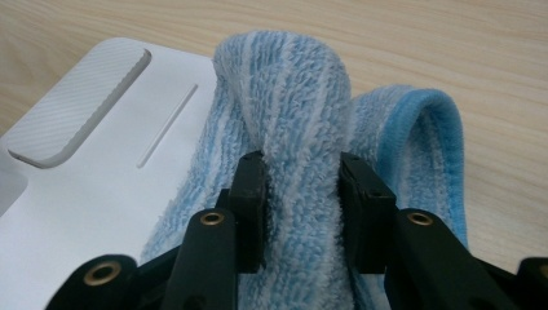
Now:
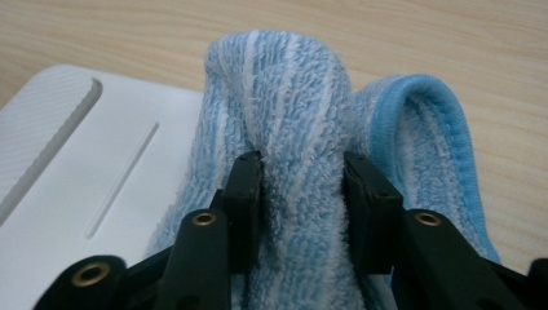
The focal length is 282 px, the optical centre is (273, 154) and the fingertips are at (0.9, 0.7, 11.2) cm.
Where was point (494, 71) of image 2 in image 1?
[495, 50]
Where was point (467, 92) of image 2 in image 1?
[469, 66]
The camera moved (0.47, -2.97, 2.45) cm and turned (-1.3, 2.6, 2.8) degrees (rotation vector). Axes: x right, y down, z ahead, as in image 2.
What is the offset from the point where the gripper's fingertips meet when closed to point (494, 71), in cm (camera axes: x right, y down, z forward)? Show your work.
In image 1: (495, 50)
Lens distortion: small
Without the rotation = (495, 50) rotated by (1.3, -2.6, -2.8) degrees = (472, 36)
Disparity in y = 36 − 71 = -35 px
Pixels from centre = 36 − 154 = -118 px
Depth = (focal length × move down − pixels from centre × move ahead) ÷ disparity = (282 × (-2.97) − (-118) × 2.45) ÷ (-35) = (-837.54 − (-289.1)) ÷ (-35) = -548.44 ÷ (-35) = 15.7 cm
Right of the camera = (x − centre x) × depth ÷ focal length = (494 − 273) × 15.7 ÷ 282 = 12.3 cm
Down from the camera = (y − centre y) × depth ÷ focal length = (71 − 154) × 15.7 ÷ 282 = -4.6 cm
Offset = (right, down, depth) − fingertips = (12.3, -4.6, 15.7) − (0.9, 0.7, 11.2) = (11.4, -5.3, 4.5) cm
Between the fingers? no
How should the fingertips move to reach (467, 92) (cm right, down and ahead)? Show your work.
In image 1: (469, 66)
Lens distortion: small
Without the rotation = (469, 66) rotated by (1.3, -2.6, -2.8) degrees = (447, 53)
Disparity in y = 53 − 92 = -39 px
Pixels from centre = 53 − 154 = -101 px
Depth = (focal length × move down − pixels from centre × move ahead) ÷ disparity = (282 × (-2.97) − (-101) × 2.45) ÷ (-39) = (-837.54 − (-247.45)) ÷ (-39) = -590.09 ÷ (-39) = 15.1 cm
Right of the camera ≈ 10.5 cm
Down from the camera ≈ -3.4 cm
Offset = (right, down, depth) − fingertips = (10.5, -3.4, 15.1) − (0.9, 0.7, 11.2) = (9.6, -4.1, 3.9) cm
Between the fingers? no
